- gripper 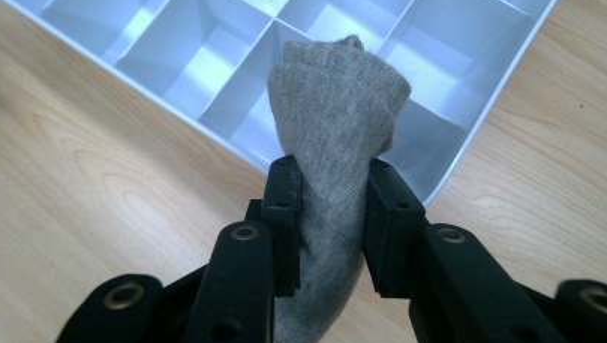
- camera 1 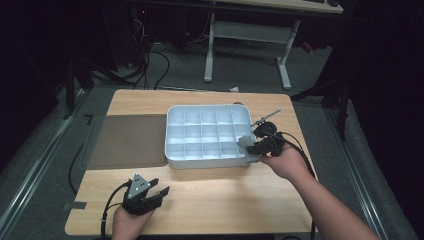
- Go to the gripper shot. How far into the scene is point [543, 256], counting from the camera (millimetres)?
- 213 mm
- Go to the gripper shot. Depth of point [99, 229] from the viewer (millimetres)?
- 230 mm
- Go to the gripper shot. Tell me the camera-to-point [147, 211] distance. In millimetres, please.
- 230 mm
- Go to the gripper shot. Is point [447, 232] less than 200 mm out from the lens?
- yes
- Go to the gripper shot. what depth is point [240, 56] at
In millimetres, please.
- 243 mm
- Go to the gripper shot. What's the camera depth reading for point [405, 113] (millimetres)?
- 187 mm
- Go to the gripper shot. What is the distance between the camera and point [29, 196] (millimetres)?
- 236 mm
